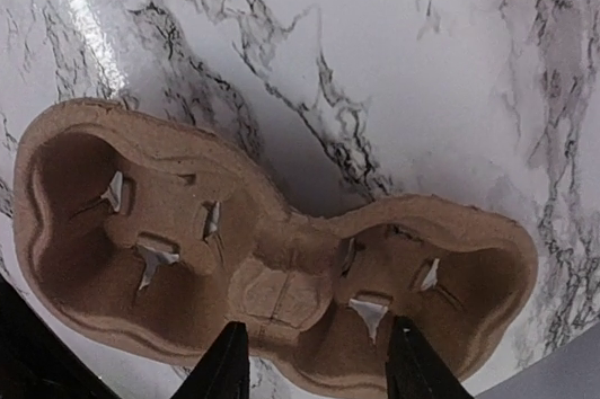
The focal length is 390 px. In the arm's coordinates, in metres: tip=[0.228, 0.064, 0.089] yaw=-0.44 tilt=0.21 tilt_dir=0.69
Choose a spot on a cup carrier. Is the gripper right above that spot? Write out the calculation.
Cup carrier: at (132, 213)
Going straight down, the gripper lands at: (307, 267)
Offset right in the picture ≈ -0.077 m
Offset up in the picture ≈ 0.002 m
Picture right, in the arm's axes = (cos(yaw), sin(yaw)) = (cos(-0.44), sin(-0.44)) = (0.905, -0.426)
Picture up, in the arm's axes = (-sin(yaw), cos(yaw)) = (0.426, 0.905)
Move = offset right * picture right + offset up * picture up = -0.077 * (0.905, -0.426) + 0.002 * (0.426, 0.905) = (-0.069, 0.035) m
Goal = tip + move = (0.228, 0.064) + (-0.069, 0.035) = (0.159, 0.099) m
Distance to move = sqrt((-0.069)^2 + 0.035^2) = 0.077 m
Lined up (within 0.02 m)? 0.077 >= 0.02, so no
